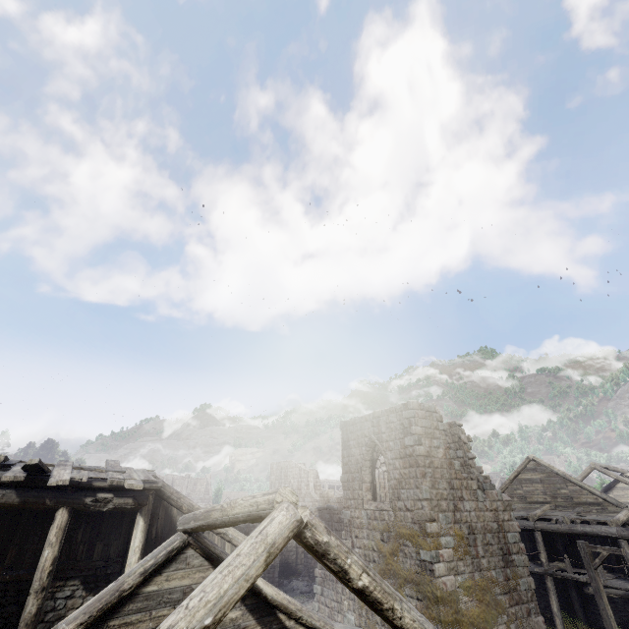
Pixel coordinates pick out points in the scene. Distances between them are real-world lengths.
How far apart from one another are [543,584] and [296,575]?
2299 centimetres

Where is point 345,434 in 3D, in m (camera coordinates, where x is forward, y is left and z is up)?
(18.72, -1.84, -7.17)

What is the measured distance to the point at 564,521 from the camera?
1856 cm

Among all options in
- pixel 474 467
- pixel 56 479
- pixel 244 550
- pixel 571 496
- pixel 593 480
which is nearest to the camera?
pixel 244 550

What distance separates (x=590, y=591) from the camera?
16641 mm

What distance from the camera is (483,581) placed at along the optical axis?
1271 cm

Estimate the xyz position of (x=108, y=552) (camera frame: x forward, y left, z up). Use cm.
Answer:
(1126, 737, -853)

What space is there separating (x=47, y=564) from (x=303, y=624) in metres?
7.31

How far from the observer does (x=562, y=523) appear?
18.6 metres

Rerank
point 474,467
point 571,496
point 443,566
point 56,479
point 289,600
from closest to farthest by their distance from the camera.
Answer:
point 289,600
point 56,479
point 443,566
point 474,467
point 571,496

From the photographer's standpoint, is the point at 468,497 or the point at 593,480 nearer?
the point at 468,497

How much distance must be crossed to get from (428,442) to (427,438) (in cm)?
17

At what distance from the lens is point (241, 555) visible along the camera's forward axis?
12.9 feet

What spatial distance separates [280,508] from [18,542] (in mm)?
11579

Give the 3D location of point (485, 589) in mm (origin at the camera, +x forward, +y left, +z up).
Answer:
(12562, -6811, -10973)

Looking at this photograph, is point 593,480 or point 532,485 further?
point 593,480

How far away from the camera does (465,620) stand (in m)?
11.6

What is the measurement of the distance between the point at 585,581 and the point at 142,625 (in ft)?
73.4

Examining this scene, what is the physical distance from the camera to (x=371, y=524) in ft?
49.6

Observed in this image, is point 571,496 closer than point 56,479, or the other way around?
point 56,479

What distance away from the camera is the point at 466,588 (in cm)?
1216

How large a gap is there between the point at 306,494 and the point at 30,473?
128ft

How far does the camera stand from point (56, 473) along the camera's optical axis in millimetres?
9648
